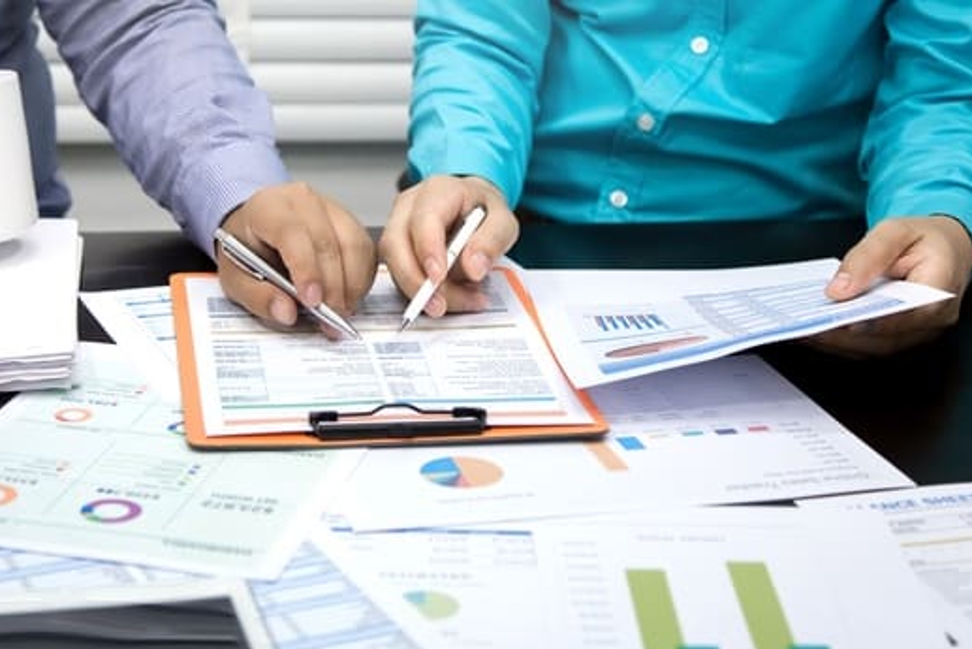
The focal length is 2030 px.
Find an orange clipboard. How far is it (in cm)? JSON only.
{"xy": [365, 420], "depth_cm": 105.2}
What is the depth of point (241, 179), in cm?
126.7
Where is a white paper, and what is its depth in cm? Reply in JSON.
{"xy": [709, 642], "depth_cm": 87.2}
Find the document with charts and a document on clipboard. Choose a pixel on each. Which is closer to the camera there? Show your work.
Document with charts: pixel (299, 619), depth ≈ 88.4 cm
Document on clipboard: pixel (373, 375), depth ≈ 110.5 cm
Comparison: 88.4 < 110.5
Closer to the camera: document with charts
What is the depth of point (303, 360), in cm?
112.5
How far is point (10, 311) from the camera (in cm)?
114.6
